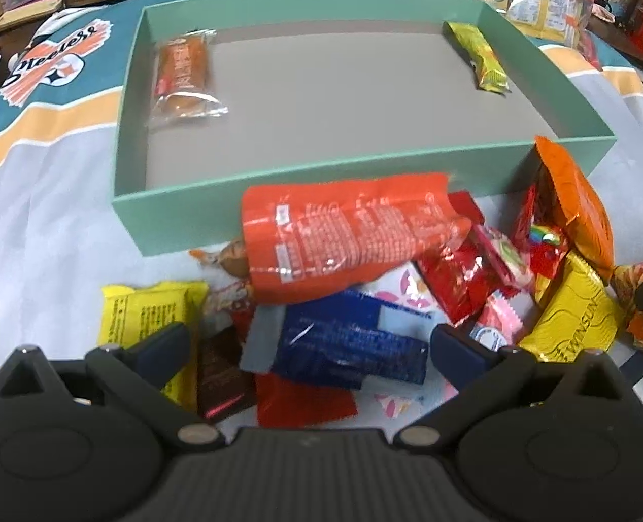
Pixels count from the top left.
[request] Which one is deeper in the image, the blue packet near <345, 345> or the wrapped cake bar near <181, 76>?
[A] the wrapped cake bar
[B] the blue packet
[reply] [A] the wrapped cake bar
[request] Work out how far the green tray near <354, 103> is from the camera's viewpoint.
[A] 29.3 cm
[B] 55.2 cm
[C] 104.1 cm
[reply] [A] 29.3 cm
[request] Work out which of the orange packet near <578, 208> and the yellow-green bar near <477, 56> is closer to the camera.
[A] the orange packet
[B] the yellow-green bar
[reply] [A] the orange packet
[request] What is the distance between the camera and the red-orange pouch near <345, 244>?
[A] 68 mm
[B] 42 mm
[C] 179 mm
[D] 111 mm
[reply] [C] 179 mm
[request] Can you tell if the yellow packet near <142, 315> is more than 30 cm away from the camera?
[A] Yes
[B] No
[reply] [B] No
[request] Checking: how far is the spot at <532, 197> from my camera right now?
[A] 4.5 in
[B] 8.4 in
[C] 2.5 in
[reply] [B] 8.4 in
